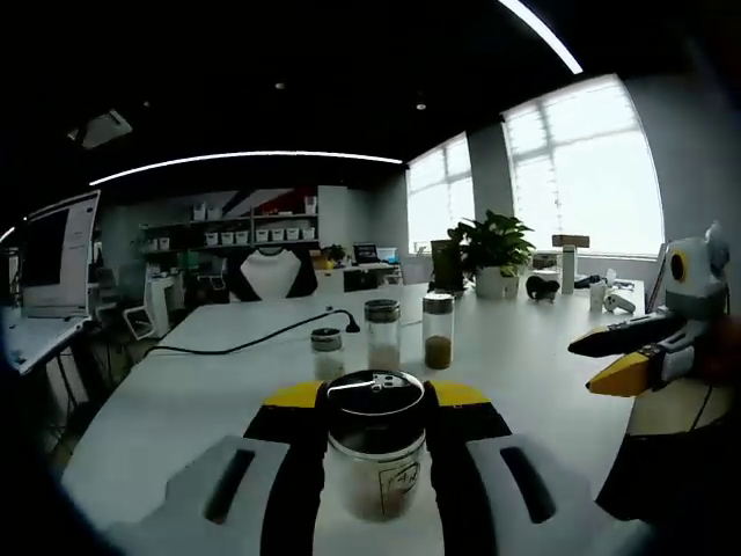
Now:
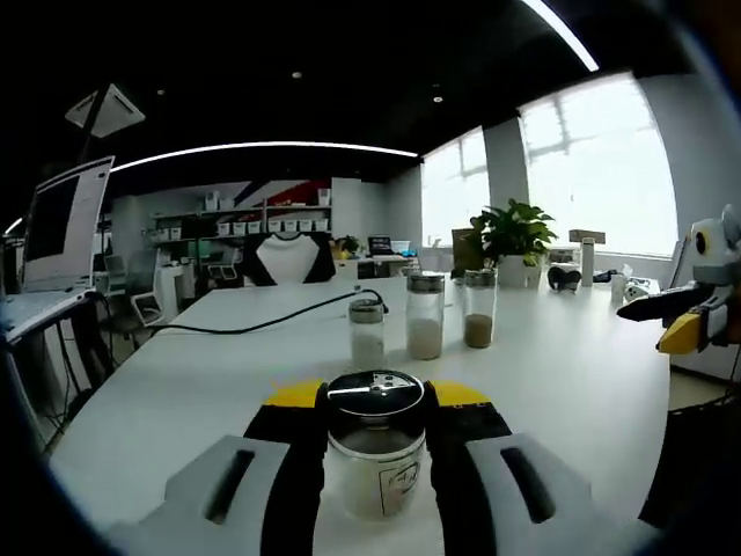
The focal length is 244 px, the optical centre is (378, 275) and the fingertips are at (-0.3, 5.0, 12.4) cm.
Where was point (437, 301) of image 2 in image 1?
[394, 328]
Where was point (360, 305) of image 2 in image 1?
[319, 334]
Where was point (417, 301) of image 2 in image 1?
[376, 329]
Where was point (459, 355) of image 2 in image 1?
[422, 374]
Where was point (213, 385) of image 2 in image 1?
[202, 402]
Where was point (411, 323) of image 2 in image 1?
[371, 349]
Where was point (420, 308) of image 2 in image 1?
[380, 335]
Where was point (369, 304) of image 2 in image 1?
[327, 333]
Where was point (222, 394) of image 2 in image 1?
[210, 410]
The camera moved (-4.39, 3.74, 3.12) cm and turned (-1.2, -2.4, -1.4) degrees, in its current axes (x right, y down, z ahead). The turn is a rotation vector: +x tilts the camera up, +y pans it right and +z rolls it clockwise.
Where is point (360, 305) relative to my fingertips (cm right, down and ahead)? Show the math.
Match in image 1: (319, 334)
Lens distortion: too large to triangulate
Depth: about 30.2 cm
Right of the camera = (x - centre x) * depth / focal length = (360 - 378) * 30.2 / 244 = -2.2 cm
Down from the camera = (y - centre y) * depth / focal length = (305 - 275) * 30.2 / 244 = 3.7 cm
From the fingertips = (right, down, depth) - fingertips = (-2.2, 3.7, 30.2) - (-0.3, 5.0, 12.4) = (-1.9, -1.3, 17.8) cm
Between the fingers? no
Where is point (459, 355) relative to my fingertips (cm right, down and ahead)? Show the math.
Match in image 1: (422, 374)
Lens distortion: too large to triangulate
Depth: about 33.8 cm
Right of the camera: about 12.1 cm
Down from the camera: about 11.9 cm
From the fingertips = (right, down, depth) - fingertips = (12.1, 11.9, 33.8) - (-0.3, 5.0, 12.4) = (12.4, 6.9, 21.4) cm
Between the fingers? no
